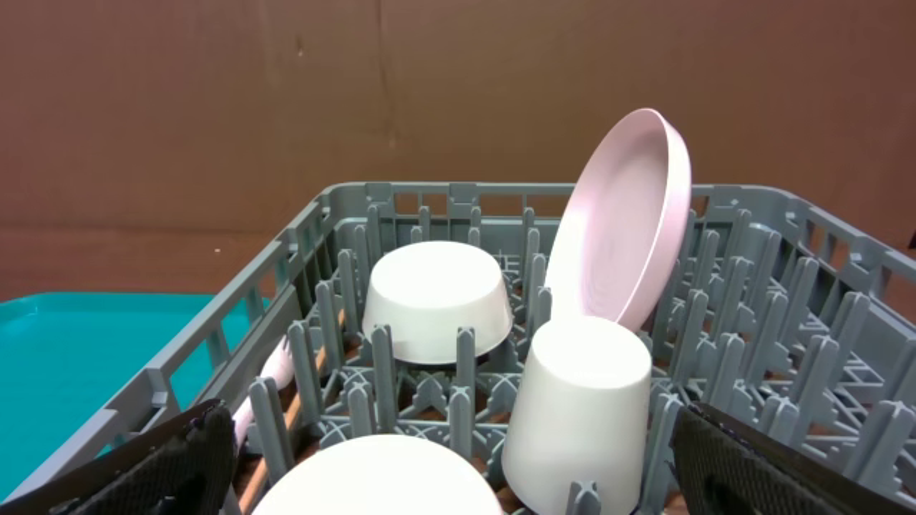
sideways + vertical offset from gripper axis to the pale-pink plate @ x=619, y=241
right 12.1 cm / down 6.2 cm
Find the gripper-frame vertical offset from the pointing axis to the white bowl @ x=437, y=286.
down 8.4 cm
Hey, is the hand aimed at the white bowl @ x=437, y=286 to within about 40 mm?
no
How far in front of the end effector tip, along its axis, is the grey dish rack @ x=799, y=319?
25.0 cm
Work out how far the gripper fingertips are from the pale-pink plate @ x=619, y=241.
28.2 cm
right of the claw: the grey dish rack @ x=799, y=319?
yes
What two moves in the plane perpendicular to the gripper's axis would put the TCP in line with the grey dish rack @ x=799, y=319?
right 28.1 cm / down 13.3 cm
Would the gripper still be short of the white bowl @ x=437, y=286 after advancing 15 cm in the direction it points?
yes
